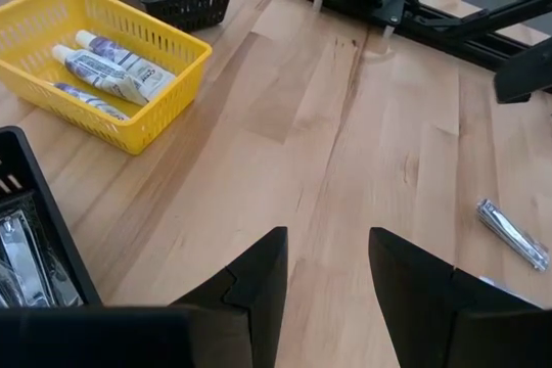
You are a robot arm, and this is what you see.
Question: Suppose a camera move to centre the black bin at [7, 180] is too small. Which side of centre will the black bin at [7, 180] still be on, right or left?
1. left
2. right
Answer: 1

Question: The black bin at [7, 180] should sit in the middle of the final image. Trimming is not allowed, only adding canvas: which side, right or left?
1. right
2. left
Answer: 2

